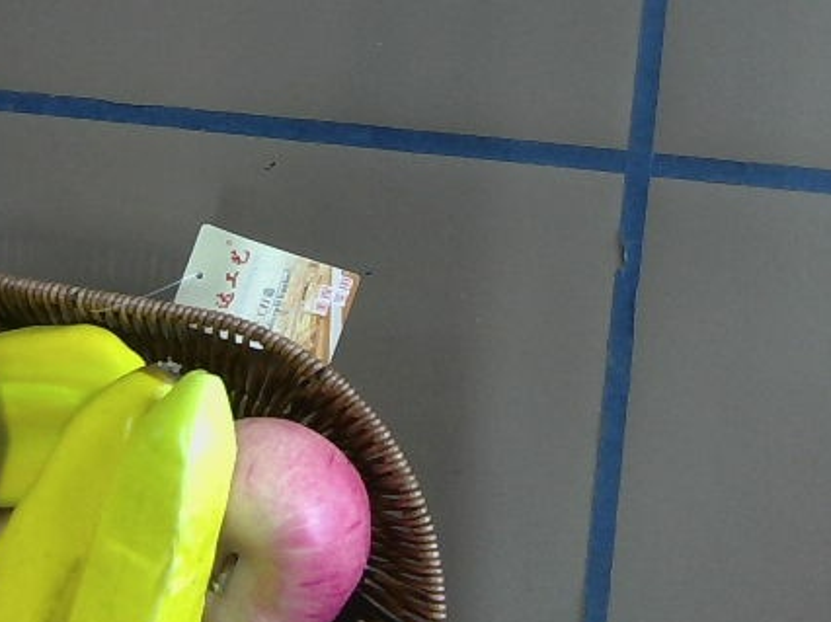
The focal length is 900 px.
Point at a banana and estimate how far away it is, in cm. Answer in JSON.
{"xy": [151, 558], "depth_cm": 27.8}
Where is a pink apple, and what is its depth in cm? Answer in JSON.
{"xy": [293, 544], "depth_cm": 30.5}
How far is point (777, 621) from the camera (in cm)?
36.0
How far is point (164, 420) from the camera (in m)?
0.293
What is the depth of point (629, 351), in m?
0.376
